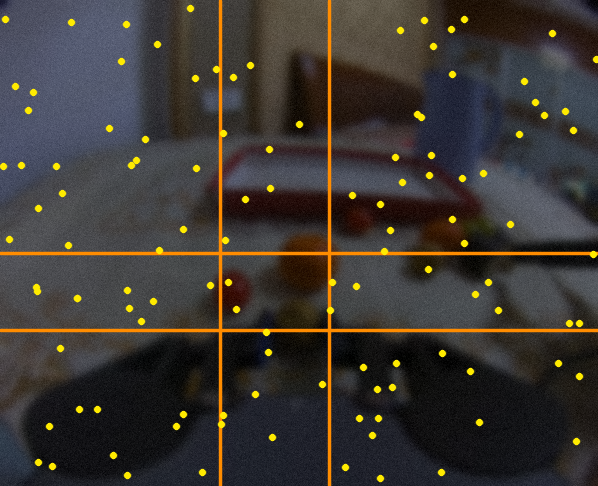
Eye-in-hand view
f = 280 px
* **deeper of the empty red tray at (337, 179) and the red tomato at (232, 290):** the empty red tray
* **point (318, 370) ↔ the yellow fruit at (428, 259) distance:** 13 centimeters
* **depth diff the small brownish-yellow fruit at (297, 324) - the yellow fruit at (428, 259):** -8 centimeters
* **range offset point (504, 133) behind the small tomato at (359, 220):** 233 centimeters
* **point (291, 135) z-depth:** 135 centimeters
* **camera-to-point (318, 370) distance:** 14 centimeters
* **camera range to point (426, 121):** 49 centimeters
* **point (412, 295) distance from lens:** 20 centimeters
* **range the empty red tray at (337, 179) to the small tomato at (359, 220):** 16 centimeters
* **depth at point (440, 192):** 39 centimeters
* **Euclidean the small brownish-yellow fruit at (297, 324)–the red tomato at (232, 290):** 5 centimeters
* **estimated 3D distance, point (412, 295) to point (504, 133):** 381 centimeters
